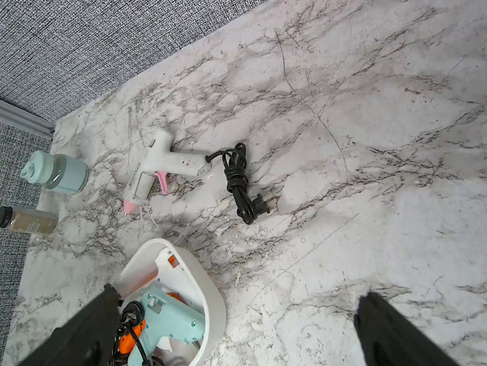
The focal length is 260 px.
(1) Looking at the image, is the pale blue-green glue gun situated on the gripper's left or right?
Solution: left
(2) Give the distance from the end effector fingertips to the pink trigger. I need it in inches.
Solution: 15.3 inches
(3) Still short of the pale blue-green glue gun after the jaws advance 2 inches straight ahead? Write 1 for yes and 0 for no.
Solution: 1
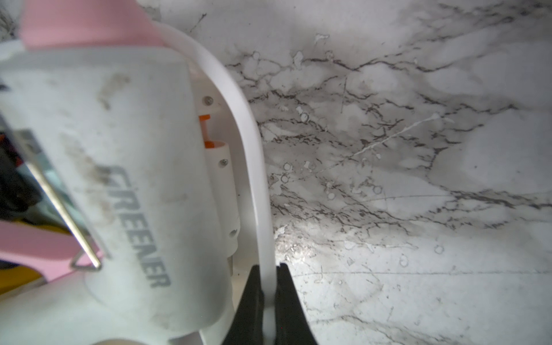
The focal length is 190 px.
(4) Looking at the image, is the pink nozzle @ (58, 23) situated on the gripper's left or right?
Solution: left
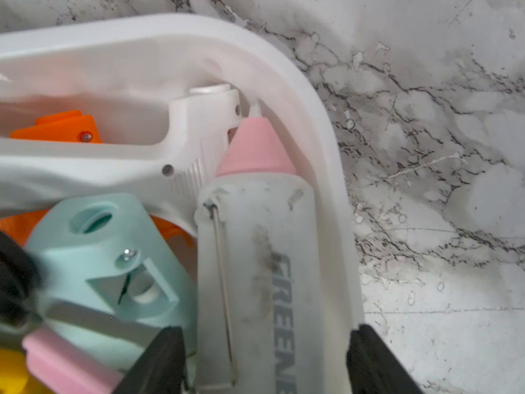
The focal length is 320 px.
(5) Looking at the image, is the white glue gun situated on the gripper's left or right?
Solution: left
